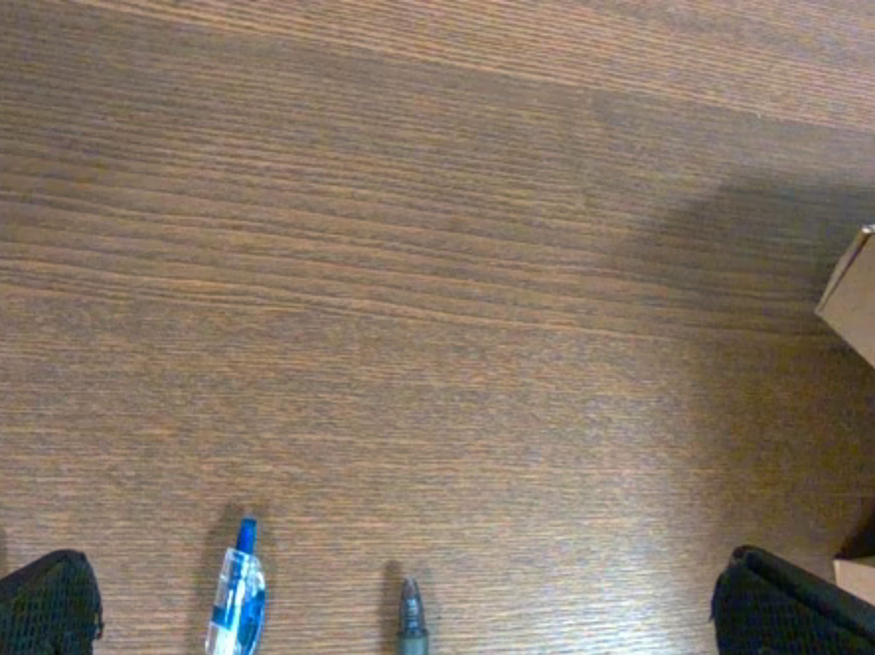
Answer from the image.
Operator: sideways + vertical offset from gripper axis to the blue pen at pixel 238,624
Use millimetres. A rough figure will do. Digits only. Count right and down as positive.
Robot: (-56, 93)
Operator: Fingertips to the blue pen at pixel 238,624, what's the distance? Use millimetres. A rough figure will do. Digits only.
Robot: 132
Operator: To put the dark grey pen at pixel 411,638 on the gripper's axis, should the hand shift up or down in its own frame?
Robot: down
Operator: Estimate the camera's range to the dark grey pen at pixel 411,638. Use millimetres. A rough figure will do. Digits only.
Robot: 217
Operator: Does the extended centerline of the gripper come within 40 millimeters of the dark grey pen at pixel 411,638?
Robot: Nope
